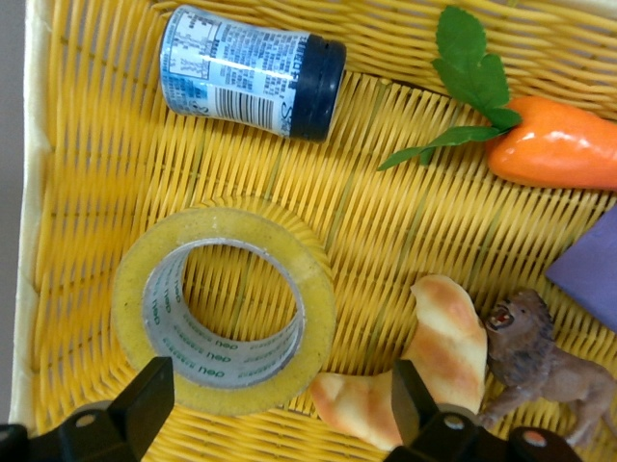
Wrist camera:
gripper advance needed to reach the tape at (228, 377)	0.04 metres.
the tape at (228, 377) sideways distance from gripper	Left: 0.03 metres.
